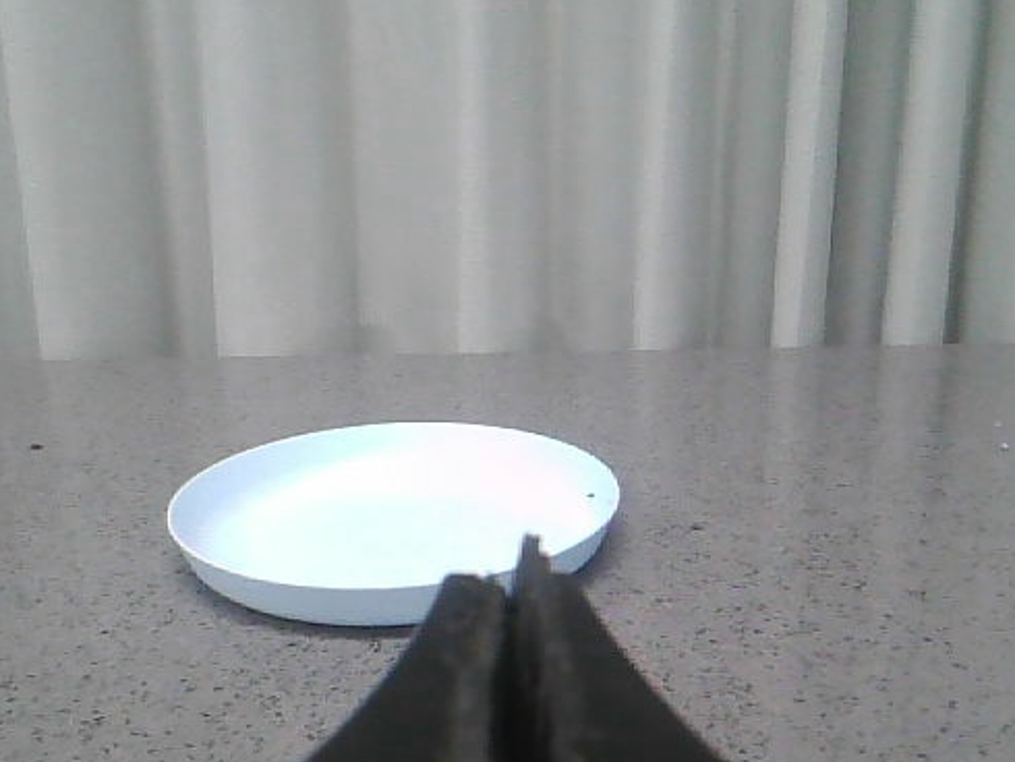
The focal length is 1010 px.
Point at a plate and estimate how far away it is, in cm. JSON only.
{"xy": [338, 526], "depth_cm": 44.2}
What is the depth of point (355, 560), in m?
0.41
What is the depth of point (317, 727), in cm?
29.9
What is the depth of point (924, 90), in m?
0.73
